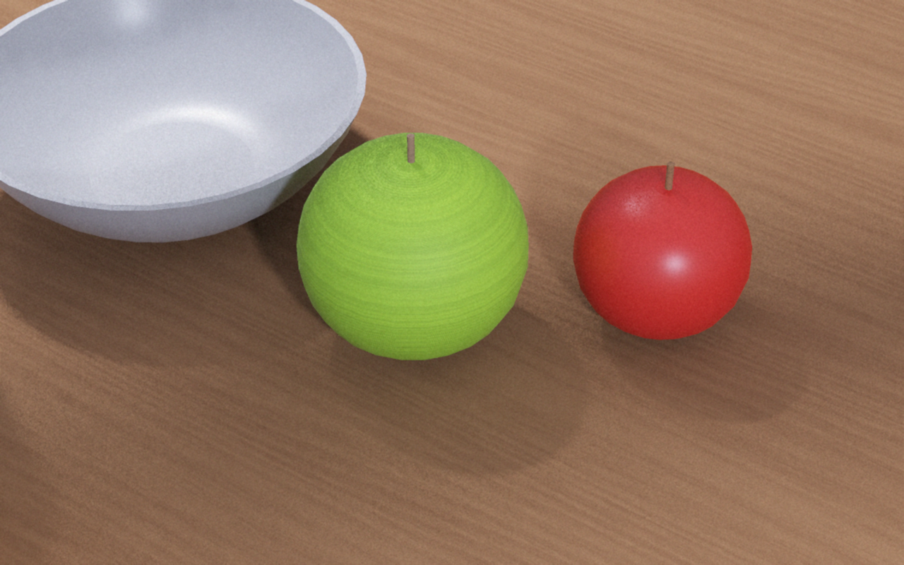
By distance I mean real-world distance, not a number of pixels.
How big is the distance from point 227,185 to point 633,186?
0.17 metres

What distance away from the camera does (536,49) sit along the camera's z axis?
0.75 metres

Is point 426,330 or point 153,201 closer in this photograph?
point 426,330

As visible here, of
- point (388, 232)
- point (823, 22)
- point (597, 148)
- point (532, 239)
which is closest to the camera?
point (388, 232)

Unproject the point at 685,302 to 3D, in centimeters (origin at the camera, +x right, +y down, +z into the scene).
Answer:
(7.7, 0.7, 58.1)

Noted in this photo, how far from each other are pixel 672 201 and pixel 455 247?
0.08m

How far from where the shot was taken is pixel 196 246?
65.4 cm

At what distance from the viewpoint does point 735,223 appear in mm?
588

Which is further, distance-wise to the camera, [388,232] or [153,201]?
[153,201]

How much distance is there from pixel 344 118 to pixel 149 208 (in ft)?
0.31

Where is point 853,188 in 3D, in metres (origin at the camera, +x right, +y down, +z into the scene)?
(0.156, -0.037, 0.679)

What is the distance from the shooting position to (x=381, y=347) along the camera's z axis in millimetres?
578

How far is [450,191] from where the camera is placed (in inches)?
22.23

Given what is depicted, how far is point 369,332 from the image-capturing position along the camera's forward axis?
57.3 centimetres

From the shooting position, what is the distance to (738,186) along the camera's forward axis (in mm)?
680

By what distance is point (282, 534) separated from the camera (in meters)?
0.55

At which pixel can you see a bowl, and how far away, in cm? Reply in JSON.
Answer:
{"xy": [171, 111], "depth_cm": 71.1}

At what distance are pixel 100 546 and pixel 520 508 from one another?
132 mm
